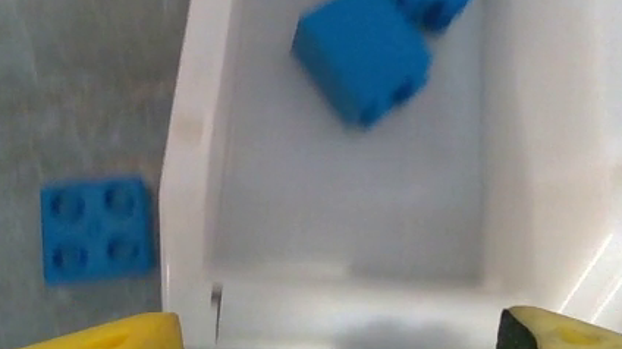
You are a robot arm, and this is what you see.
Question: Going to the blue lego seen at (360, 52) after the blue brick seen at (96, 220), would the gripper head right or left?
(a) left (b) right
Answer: (b)

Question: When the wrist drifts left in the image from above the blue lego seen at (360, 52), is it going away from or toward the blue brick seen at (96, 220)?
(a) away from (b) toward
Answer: (b)

